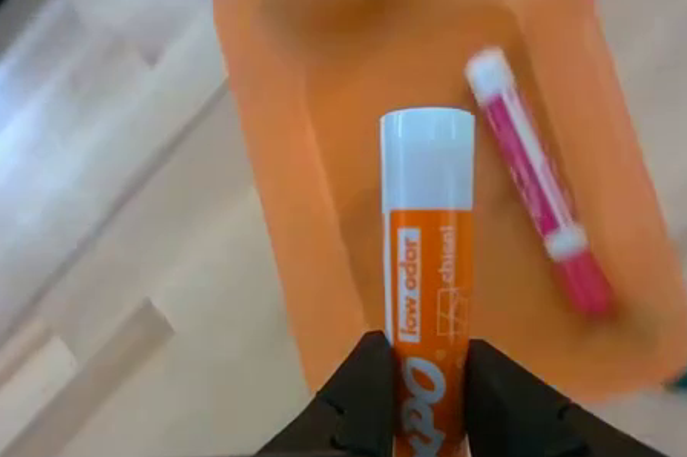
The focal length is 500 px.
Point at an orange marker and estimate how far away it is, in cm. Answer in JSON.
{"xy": [428, 223], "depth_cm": 9.2}
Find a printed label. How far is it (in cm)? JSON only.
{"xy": [425, 353], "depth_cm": 9.3}
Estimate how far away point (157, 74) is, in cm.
26.2
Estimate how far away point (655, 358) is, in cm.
16.5
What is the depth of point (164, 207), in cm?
25.9
